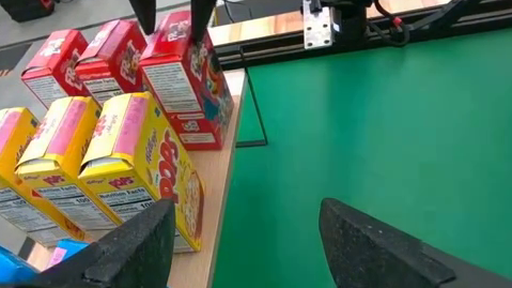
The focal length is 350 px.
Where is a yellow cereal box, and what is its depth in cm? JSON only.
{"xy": [48, 166], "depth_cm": 23.7}
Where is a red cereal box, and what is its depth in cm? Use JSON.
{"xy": [48, 75], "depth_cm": 33.7}
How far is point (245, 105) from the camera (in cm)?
62.1
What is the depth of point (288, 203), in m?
0.474
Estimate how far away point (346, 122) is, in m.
0.532
